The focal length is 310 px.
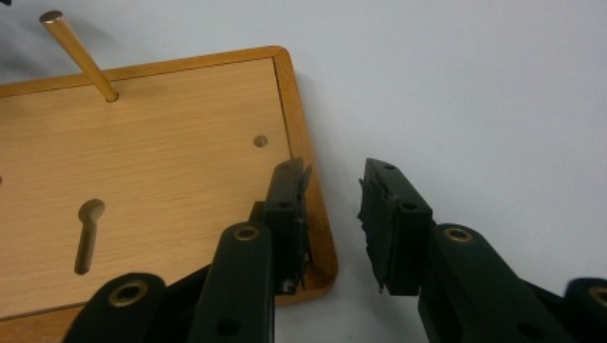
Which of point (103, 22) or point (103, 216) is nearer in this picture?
point (103, 216)

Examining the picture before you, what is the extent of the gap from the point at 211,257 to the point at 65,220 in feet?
0.190

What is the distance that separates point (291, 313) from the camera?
0.114 meters

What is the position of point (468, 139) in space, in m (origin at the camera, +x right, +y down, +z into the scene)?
(0.081, -0.016, 0.152)

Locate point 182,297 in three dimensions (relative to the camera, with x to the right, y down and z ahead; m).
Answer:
(-0.024, 0.025, 0.062)

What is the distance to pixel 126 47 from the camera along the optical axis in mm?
194

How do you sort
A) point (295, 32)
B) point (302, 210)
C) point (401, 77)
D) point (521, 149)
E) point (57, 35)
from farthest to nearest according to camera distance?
point (295, 32) > point (401, 77) > point (521, 149) > point (57, 35) > point (302, 210)

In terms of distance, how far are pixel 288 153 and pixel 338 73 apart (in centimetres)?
7.5

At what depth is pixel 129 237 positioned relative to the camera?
0.109 meters

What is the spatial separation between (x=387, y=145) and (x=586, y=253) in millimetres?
89

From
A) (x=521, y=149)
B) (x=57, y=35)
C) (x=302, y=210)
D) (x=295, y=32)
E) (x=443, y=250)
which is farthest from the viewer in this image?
(x=295, y=32)

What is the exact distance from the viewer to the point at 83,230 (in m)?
0.111

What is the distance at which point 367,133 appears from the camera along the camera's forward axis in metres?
0.155

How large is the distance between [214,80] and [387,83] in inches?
3.62

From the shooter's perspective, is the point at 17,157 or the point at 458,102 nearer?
the point at 17,157

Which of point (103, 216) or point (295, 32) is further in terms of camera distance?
point (295, 32)

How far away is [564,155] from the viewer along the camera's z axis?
0.477 feet

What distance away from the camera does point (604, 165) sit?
0.142 metres

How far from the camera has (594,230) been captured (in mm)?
127

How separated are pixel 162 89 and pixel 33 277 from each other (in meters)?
0.089

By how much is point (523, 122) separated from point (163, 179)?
171 millimetres

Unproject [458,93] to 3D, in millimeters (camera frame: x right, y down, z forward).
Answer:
(84, -42, 166)

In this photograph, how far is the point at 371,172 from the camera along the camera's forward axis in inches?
3.67
